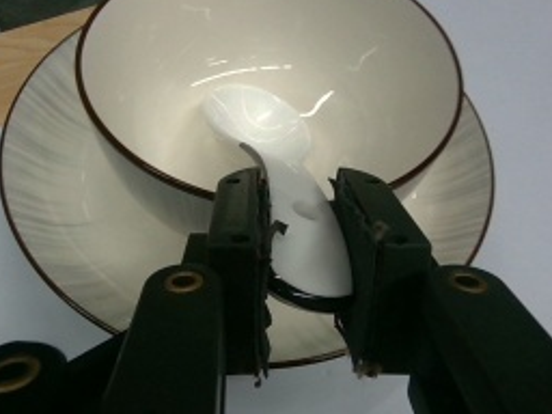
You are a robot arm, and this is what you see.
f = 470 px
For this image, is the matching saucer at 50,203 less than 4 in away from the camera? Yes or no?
no
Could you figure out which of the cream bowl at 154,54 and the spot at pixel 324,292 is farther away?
the cream bowl at 154,54
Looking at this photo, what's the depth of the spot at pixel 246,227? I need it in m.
0.082 m
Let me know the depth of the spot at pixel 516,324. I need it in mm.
65 mm
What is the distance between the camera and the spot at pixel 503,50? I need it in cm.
26.6 cm
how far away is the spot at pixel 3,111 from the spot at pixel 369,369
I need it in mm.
233 mm
